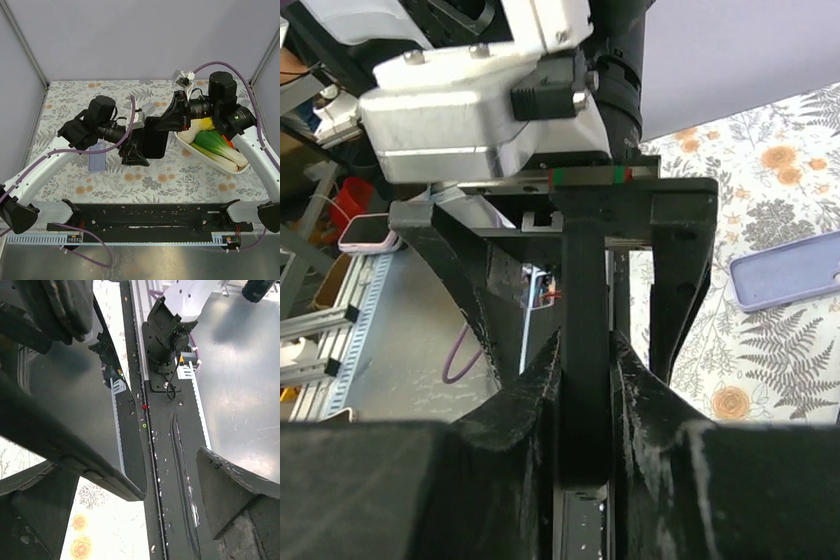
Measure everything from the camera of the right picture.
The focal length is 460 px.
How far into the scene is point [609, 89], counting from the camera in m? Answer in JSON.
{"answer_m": 0.196}
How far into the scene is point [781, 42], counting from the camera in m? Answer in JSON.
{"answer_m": 0.666}
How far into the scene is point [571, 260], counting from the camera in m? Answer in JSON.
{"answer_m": 0.129}
